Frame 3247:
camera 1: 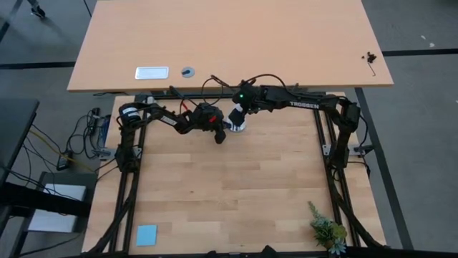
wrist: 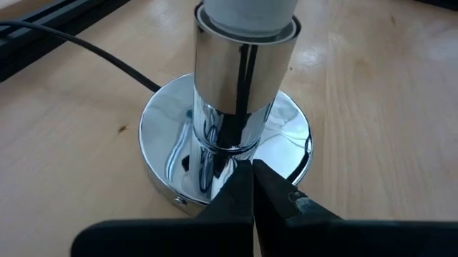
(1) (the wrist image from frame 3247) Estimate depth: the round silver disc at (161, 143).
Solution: 124 mm.
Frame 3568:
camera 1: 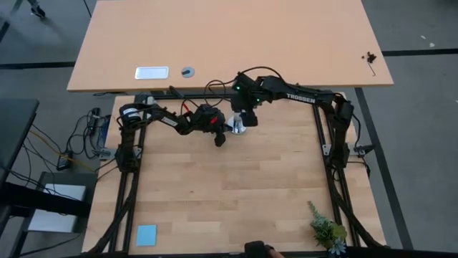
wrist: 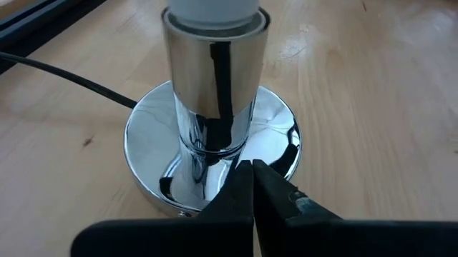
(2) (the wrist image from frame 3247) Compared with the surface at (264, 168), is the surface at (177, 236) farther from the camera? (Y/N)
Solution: N.
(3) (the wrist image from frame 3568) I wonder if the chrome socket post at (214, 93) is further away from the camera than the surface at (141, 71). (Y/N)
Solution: N.
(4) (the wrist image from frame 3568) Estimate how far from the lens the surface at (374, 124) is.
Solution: 223 mm.
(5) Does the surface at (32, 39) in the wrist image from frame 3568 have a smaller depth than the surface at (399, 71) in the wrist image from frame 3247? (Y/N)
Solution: Y.
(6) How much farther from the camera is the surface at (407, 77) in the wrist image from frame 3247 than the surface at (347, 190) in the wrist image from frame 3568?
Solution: 111 mm.
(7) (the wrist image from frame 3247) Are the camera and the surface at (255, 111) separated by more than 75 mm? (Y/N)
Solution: Y.
